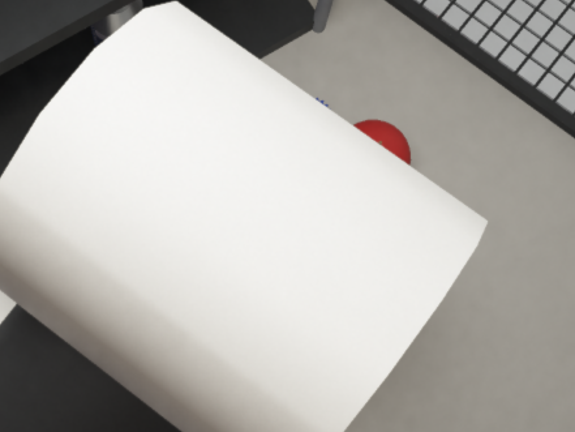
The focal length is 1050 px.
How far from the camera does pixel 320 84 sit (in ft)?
2.87

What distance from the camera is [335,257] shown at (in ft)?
0.91

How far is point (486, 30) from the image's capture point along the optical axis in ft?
2.89

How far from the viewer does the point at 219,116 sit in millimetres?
287

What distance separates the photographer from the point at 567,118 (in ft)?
2.86

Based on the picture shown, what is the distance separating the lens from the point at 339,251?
277 millimetres

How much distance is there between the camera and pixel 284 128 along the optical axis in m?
0.29

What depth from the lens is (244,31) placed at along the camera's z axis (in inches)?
34.01

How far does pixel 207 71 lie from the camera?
29.5 centimetres

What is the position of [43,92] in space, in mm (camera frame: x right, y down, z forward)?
(-197, -101, 836)
